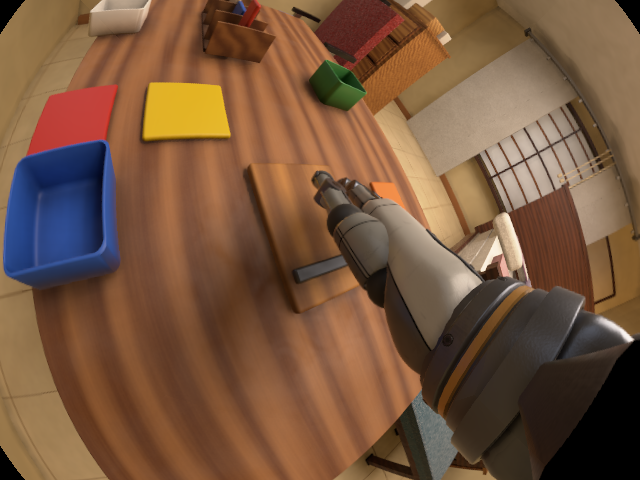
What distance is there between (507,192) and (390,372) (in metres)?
3.67

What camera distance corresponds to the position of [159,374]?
0.12 meters

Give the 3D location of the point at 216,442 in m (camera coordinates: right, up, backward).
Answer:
(-0.083, -0.163, -0.120)

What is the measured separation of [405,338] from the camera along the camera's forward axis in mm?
74

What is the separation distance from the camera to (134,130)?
0.16 meters

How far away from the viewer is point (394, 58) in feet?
4.79

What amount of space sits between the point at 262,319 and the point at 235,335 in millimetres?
29

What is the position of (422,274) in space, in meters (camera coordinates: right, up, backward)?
(0.037, -0.013, -0.077)

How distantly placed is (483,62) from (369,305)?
4.41 metres

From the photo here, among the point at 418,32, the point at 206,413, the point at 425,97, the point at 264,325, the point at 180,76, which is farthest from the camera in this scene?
the point at 425,97

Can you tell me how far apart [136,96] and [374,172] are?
0.38m

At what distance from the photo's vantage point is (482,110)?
93.48 inches

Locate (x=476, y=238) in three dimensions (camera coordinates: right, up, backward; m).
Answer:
(1.767, 0.017, -2.175)

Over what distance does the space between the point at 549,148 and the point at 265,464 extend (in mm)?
4029

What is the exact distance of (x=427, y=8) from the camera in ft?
6.06

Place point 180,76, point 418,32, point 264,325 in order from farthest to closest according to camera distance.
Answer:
point 418,32 → point 180,76 → point 264,325

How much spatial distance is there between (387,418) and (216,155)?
0.37 meters

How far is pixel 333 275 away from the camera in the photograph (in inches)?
9.29

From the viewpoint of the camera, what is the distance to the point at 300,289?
0.21 metres

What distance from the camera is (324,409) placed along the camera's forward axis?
18.5 centimetres

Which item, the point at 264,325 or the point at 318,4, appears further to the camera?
the point at 318,4

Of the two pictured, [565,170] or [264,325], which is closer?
[264,325]
